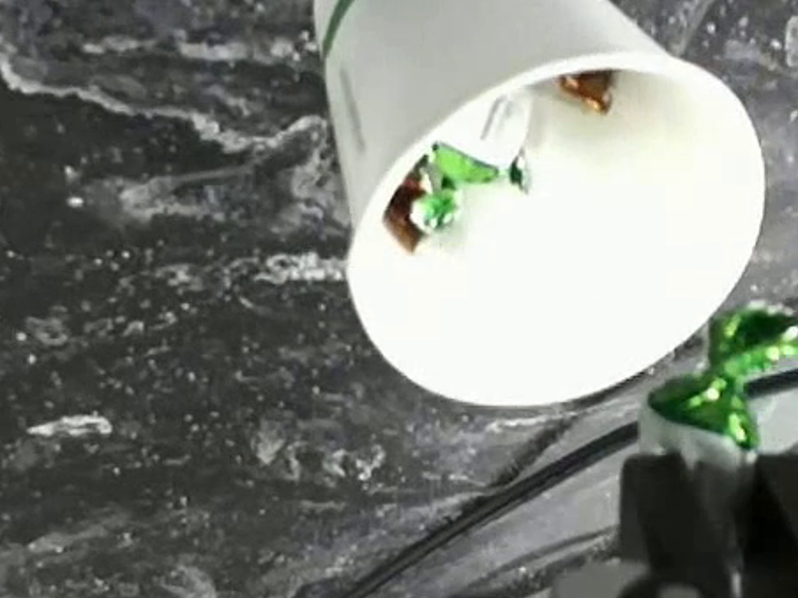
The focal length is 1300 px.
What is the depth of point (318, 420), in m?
0.434
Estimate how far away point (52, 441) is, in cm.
40.5
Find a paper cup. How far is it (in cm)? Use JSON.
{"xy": [542, 297], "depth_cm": 29.5}
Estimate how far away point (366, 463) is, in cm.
45.5
